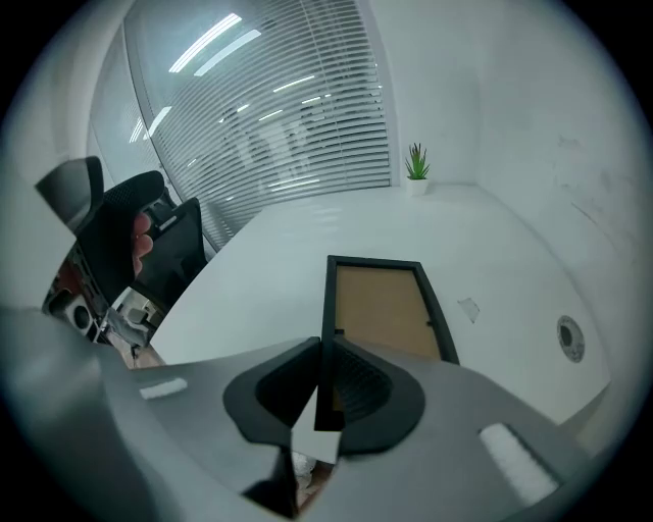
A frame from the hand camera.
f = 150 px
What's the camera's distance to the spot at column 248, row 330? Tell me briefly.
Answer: Depth: 7.8 inches.
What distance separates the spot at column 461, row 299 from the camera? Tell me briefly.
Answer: Looks like 6.4 inches.
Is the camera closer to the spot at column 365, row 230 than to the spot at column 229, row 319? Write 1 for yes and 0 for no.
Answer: 0
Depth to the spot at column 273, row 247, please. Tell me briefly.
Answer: About 14.2 inches from the camera.
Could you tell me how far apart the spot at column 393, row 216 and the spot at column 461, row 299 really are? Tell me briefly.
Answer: About 9.5 inches, straight-line.
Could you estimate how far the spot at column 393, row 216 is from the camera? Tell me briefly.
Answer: The spot at column 393, row 216 sits about 13.6 inches away.
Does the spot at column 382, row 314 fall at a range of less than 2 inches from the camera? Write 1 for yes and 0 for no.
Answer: 0
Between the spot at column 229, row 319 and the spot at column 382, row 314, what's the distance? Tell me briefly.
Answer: ~9.3 inches
